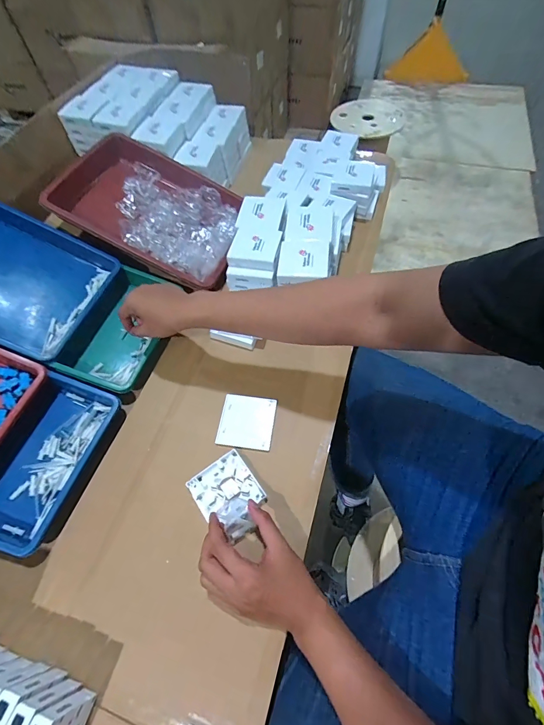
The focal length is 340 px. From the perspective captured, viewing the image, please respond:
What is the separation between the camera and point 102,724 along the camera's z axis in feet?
1.230

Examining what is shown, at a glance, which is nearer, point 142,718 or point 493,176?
point 142,718

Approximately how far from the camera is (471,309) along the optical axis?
28.7 cm

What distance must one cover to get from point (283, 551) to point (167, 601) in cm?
18.6

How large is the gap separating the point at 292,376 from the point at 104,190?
21.25 inches

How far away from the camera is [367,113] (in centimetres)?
154.2

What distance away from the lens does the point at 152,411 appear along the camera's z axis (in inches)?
22.72

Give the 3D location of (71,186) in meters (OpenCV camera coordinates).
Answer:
(-0.392, -0.345, 0.661)

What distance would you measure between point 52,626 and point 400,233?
180.6 cm

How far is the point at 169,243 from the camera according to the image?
676 millimetres

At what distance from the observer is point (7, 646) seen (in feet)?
1.361

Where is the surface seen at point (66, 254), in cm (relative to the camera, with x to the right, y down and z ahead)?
(-39.2, -20.6, 64.4)

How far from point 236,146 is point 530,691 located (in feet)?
3.363

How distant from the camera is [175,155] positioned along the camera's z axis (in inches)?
28.57

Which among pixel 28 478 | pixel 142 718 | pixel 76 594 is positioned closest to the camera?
pixel 142 718

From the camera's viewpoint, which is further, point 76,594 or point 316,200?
point 316,200

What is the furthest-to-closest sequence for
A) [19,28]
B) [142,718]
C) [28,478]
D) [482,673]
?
[19,28], [28,478], [142,718], [482,673]

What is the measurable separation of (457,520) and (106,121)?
3.145 feet

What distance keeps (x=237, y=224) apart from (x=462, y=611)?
2.154ft

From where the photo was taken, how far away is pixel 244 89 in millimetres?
961

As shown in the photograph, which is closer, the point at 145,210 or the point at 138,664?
the point at 138,664

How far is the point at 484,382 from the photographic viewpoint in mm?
555

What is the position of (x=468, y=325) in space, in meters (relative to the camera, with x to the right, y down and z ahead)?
(0.171, -0.032, 0.293)
